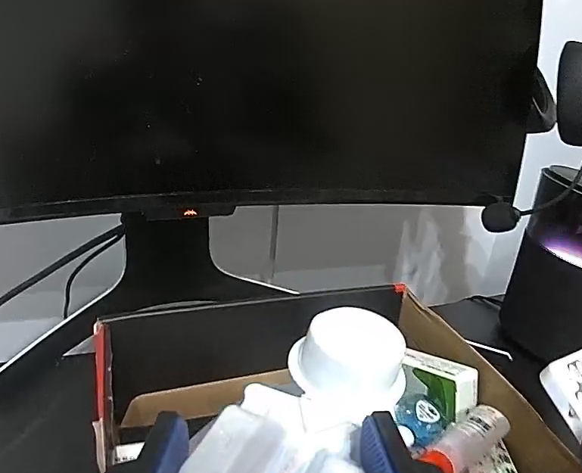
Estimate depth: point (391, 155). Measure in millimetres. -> 355 millimetres
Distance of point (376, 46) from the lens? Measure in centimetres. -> 31.8 centimetres
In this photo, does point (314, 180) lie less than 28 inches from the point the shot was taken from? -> Yes
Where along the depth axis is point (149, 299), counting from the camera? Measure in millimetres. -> 476 millimetres
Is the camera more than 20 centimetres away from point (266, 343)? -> Yes
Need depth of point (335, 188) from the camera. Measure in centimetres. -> 35.0 centimetres
